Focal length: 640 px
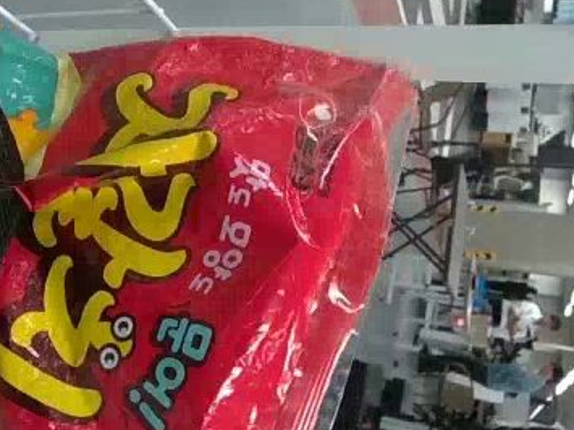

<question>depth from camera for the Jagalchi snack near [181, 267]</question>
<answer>Roughly 14.7 cm.</answer>
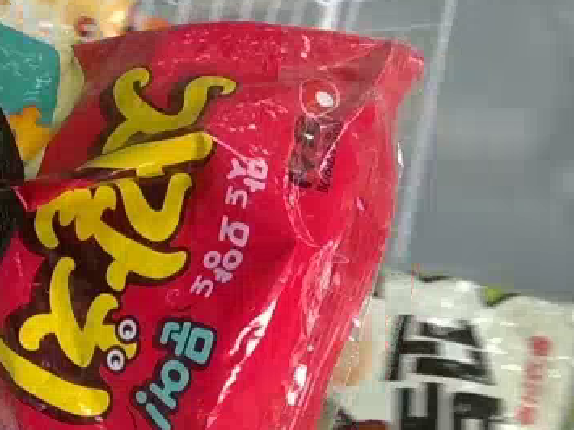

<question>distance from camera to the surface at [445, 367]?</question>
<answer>Roughly 32.0 cm.</answer>
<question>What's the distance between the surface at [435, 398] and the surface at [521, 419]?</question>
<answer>Roughly 3.9 cm.</answer>
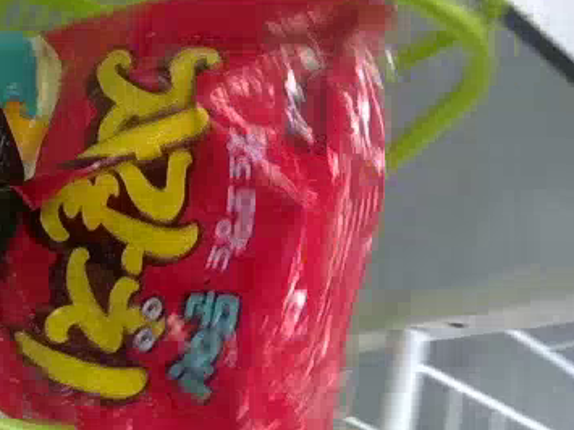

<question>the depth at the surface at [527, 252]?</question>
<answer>Roughly 182.2 cm.</answer>
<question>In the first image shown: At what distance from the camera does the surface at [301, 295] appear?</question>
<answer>Roughly 14.3 cm.</answer>
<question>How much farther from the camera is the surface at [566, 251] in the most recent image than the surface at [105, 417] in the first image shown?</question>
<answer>177.3 cm.</answer>
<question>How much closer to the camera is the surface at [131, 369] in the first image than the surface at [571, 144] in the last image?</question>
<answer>198.0 cm.</answer>
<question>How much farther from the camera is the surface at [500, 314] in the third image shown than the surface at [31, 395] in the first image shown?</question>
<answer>7.0 cm.</answer>
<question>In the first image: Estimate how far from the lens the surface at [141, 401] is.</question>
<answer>Roughly 14.2 cm.</answer>
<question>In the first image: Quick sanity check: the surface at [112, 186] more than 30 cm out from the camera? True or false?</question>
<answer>False.</answer>
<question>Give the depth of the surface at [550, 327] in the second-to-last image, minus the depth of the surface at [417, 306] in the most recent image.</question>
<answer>8.3 cm.</answer>
